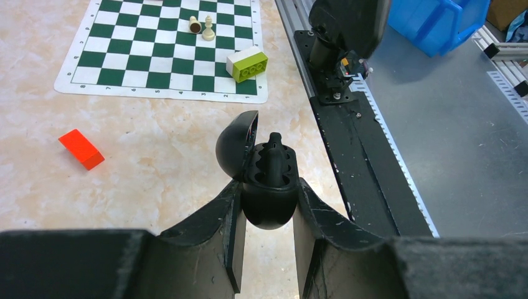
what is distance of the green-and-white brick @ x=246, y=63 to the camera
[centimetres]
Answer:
Approximately 46.6 cm.
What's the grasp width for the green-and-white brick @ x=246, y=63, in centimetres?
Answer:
Approximately 4.7 cm.
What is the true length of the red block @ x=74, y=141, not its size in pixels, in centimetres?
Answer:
Approximately 5.6 cm.
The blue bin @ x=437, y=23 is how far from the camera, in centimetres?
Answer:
Approximately 56.5 cm.
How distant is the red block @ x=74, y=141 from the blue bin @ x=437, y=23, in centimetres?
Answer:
Approximately 69.9 cm.
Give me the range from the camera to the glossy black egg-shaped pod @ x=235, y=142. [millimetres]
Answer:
Approximately 123 mm.
